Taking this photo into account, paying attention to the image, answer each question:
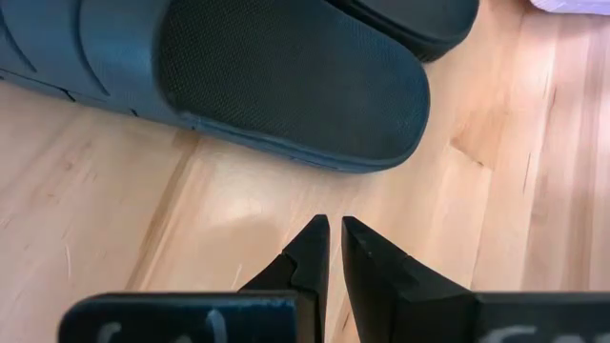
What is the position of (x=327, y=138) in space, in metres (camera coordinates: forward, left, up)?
(0.140, -0.009, 0.016)

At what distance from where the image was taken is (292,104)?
13.6cm

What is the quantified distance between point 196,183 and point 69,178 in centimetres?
5.0

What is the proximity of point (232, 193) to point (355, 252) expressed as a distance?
8.4 cm

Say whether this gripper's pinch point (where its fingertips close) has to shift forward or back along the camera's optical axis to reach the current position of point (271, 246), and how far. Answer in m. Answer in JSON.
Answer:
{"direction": "forward", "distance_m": 0.043}

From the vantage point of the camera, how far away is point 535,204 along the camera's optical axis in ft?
0.76

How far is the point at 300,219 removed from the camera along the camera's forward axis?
16.0 centimetres

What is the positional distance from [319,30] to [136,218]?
4.71 inches

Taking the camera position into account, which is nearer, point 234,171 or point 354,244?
point 354,244

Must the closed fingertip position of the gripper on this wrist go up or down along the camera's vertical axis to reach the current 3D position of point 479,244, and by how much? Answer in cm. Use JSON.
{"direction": "down", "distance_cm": 2.8}

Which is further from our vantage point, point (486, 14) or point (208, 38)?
point (486, 14)

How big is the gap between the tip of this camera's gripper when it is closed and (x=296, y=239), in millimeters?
29

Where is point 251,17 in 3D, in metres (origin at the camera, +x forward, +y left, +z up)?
(0.134, 0.025, 0.068)

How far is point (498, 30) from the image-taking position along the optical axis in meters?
0.24

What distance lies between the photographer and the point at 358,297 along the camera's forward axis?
81mm

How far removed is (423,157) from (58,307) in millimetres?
197

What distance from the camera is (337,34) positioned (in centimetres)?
15.1

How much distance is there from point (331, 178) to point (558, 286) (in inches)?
8.00

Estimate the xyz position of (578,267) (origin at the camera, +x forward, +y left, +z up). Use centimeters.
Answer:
(24.2, -21.4, -7.3)

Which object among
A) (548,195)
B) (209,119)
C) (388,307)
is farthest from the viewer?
(548,195)

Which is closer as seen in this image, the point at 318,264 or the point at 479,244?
the point at 318,264

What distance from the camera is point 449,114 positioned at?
21.0 cm

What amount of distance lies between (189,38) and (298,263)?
0.326ft

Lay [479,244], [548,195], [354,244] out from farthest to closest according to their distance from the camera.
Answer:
[548,195] → [479,244] → [354,244]

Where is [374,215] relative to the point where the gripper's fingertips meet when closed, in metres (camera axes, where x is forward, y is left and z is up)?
(0.067, -0.028, -0.005)

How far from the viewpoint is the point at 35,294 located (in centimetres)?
11.6

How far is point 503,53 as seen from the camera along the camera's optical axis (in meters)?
0.24
